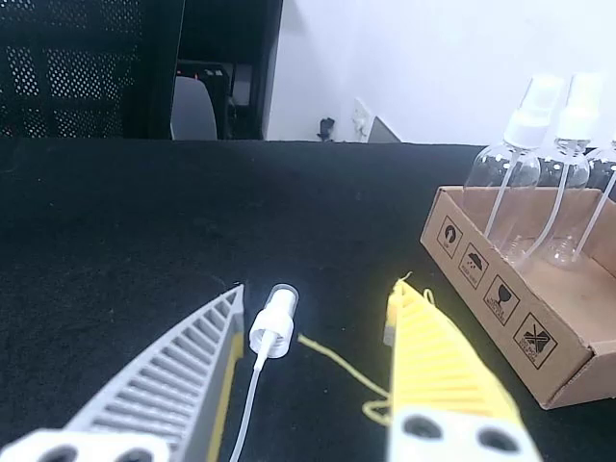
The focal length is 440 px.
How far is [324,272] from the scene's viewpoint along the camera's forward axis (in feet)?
1.044

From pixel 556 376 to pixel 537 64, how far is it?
84.5cm

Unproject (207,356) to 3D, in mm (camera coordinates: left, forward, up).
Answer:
(18, 89, -27)

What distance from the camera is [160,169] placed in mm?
401

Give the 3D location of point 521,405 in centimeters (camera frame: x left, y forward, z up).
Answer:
(-12.7, 24.8, -10.2)

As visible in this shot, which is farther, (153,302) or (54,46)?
(54,46)

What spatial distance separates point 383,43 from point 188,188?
1.366 meters

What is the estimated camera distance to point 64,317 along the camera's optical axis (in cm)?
25.7

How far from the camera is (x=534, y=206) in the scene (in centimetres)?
34.5

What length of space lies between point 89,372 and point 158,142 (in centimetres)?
26.4

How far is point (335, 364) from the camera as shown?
0.255 m

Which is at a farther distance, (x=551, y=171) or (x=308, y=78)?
(x=308, y=78)

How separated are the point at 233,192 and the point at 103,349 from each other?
18.0cm

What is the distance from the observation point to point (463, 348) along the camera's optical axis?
0.103m

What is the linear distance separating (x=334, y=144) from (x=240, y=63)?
63.93 inches

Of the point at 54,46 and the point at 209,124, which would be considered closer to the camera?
the point at 54,46

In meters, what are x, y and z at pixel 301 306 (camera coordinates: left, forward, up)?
(-0.003, 0.288, -0.053)

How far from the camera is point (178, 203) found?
36.2cm

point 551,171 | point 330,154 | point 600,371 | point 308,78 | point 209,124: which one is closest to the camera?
point 600,371

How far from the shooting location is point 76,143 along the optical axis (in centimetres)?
41.6

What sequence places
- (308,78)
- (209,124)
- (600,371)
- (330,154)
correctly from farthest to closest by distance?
(308,78), (209,124), (330,154), (600,371)

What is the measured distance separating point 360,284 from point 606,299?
0.196 m

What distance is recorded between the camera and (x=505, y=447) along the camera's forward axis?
0.245 ft
